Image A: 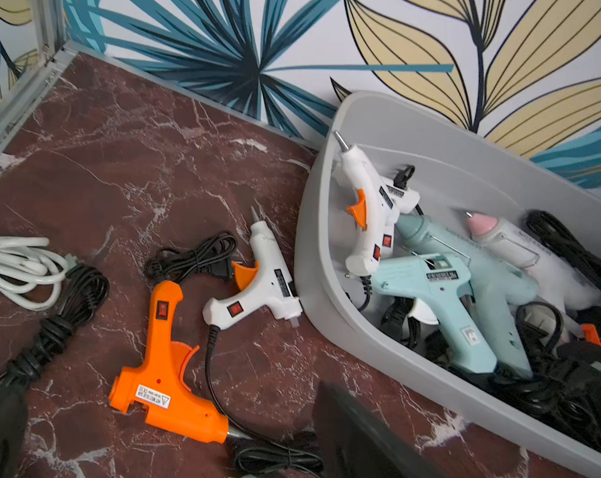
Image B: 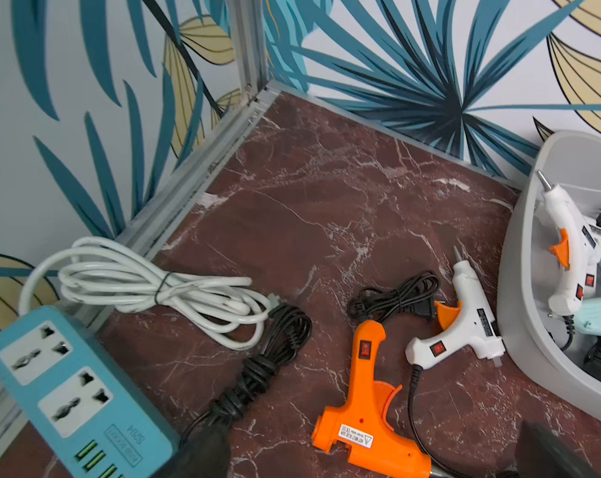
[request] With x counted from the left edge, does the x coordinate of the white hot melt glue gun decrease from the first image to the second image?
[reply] no
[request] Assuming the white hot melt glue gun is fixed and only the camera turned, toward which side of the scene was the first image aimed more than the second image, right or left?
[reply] right
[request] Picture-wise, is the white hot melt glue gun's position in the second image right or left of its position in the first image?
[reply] right
